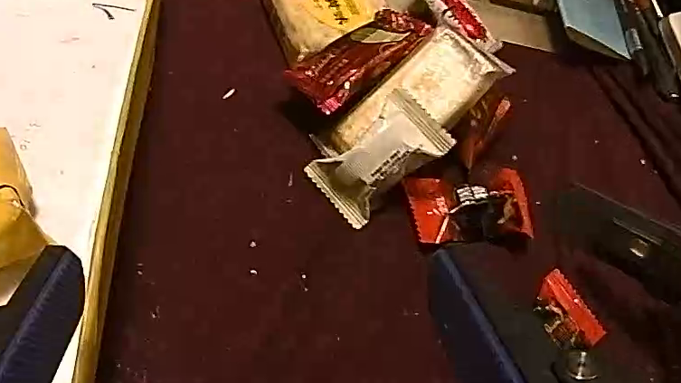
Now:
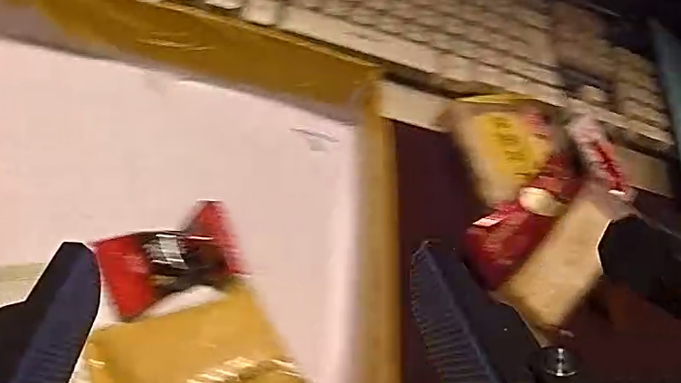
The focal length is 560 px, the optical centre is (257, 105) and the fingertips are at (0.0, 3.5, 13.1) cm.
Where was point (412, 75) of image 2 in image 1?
out of view
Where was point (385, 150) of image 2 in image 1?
[154, 3]
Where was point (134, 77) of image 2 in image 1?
out of view
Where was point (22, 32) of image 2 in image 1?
out of view
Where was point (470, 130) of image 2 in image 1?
out of view
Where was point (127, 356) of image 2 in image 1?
out of view
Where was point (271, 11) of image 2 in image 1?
out of view
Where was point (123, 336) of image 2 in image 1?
out of view
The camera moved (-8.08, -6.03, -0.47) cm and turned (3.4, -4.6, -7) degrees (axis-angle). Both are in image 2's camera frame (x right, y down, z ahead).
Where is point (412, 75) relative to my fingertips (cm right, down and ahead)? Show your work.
In image 1: out of view, so can't triangulate
Depth by eye ~ 34.5 cm
Right of the camera ~ 9.8 cm
Down from the camera ~ -1.9 cm
Offset = (right, down, depth) - fingertips = (9.8, -1.9, 34.5) - (0.0, 3.5, 13.1) = (9.8, -5.4, 21.4) cm
Would closing now pinch that exact spot? no
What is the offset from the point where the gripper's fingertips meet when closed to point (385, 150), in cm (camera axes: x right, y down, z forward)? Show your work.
In image 1: (154, 3)
Lens distortion: small
Corrected for the turn = (154, 3) rotated by (-3.4, 4.6, 7) degrees = (211, 29)
Disparity in x = 211 - 385 = -174 px
Pixels from centre = 211 - 257 = -46 px
Depth = (focal length * move right - pixels from centre * move ahead) / disparity = (560 * (-8.08) - (-46) * (-0.47)) / (-174) = (-4524.8 - 21.62) / (-174) = -4546.42 / (-174) = 26.1 cm
Right of the camera ~ 6.1 cm
Down from the camera ~ 2.2 cm
Offset = (right, down, depth) - fingertips = (6.1, 2.2, 26.1) - (0.0, 3.5, 13.1) = (6.1, -1.3, 13.0) cm
Would closing now pinch that exact spot? no
